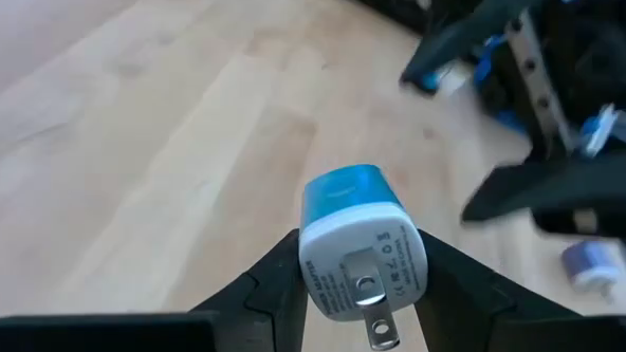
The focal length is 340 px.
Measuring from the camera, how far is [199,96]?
268 mm

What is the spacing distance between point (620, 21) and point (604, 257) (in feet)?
0.803

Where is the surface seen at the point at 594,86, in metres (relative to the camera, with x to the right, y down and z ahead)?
(0.132, -0.042, 0.155)

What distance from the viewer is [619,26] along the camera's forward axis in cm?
14.5

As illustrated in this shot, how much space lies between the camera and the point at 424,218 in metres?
0.282

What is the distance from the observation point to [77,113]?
0.219 metres

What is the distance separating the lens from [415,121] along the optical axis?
14.37 inches

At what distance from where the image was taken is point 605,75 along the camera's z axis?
0.497ft

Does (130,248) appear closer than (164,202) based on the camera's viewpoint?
Yes

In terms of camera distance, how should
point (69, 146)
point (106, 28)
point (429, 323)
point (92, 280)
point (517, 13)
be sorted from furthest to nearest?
point (106, 28) > point (69, 146) > point (92, 280) > point (517, 13) > point (429, 323)

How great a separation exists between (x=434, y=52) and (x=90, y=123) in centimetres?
20.7

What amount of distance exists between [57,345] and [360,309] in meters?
0.057

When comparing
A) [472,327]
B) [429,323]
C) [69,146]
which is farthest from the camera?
[69,146]

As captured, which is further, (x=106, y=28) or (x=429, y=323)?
(x=106, y=28)

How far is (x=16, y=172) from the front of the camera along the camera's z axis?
18.4 cm

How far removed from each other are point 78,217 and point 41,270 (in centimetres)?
3.0

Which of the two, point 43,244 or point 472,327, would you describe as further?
point 43,244

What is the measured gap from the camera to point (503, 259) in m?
0.290

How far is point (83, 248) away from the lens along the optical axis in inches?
6.86

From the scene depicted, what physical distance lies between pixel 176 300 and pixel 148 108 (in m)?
0.137

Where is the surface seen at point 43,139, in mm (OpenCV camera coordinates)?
(-155, -21, 201)

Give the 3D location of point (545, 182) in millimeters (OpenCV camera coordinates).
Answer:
(98, 3, 140)

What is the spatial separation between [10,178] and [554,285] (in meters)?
0.401
